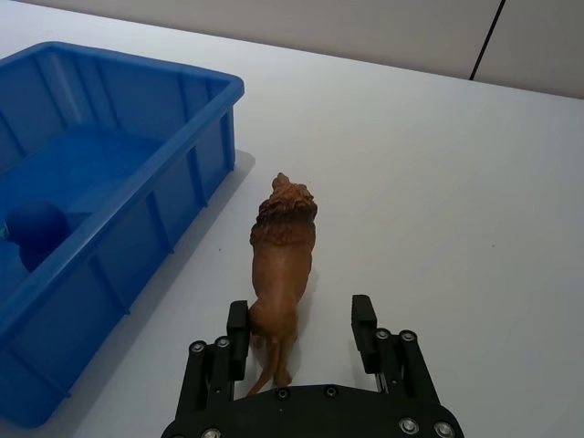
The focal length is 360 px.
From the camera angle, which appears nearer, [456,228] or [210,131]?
[210,131]

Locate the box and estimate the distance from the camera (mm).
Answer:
(138,237), 192 mm

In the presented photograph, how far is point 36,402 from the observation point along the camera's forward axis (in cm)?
15.4

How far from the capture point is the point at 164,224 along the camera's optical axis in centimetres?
21.1

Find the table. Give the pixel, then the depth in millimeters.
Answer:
[438, 182], 310 millimeters

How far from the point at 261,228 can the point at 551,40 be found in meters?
0.44

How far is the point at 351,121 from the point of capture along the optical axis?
370 millimetres

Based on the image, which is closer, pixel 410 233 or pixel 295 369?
pixel 295 369

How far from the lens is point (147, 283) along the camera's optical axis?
21.8 centimetres

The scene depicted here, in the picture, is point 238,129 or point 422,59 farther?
point 422,59

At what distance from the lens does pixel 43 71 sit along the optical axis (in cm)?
28.7

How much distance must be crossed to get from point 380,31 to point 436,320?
1.266 feet

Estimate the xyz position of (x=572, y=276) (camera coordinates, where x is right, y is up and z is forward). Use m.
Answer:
(0.195, -0.040, 0.245)

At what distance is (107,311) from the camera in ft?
0.60

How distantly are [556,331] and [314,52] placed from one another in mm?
430

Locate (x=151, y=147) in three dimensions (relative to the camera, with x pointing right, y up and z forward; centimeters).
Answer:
(-12.1, 6.3, 31.2)

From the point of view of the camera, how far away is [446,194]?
300 mm

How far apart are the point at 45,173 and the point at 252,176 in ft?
0.54

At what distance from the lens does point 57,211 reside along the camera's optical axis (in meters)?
0.20
